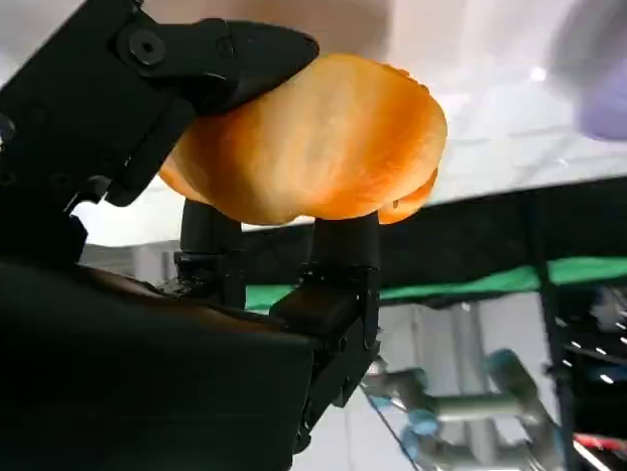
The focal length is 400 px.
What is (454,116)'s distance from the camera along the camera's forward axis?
0.236 metres

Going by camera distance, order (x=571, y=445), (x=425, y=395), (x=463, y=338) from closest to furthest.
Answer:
(x=571, y=445) → (x=425, y=395) → (x=463, y=338)

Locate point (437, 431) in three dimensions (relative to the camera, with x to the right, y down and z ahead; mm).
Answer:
(367, 579, 1154)

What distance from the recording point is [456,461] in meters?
1.215

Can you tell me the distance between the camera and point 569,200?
72.4 cm

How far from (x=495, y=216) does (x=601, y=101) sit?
64.1cm

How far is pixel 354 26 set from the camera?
149 mm

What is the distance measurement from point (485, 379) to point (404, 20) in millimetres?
1537

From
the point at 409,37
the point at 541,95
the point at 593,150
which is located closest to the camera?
the point at 409,37

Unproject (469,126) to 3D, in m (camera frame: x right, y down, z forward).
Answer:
(0.100, -0.070, 0.253)

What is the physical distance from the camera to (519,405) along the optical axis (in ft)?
3.904

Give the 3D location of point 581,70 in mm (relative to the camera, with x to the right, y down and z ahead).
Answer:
(131, -81, 192)

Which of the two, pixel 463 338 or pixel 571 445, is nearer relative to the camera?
pixel 571 445

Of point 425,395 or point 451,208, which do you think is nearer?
point 451,208

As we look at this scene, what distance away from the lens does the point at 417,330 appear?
1.557 m

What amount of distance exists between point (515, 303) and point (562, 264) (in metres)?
0.803

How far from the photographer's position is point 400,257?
0.814 meters

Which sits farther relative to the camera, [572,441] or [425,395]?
[425,395]

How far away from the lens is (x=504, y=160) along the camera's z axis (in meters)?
0.329

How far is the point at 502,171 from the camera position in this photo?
0.363 meters

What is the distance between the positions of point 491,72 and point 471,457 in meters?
1.361

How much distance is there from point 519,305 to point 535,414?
0.379 m

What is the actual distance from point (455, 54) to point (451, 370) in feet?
4.995
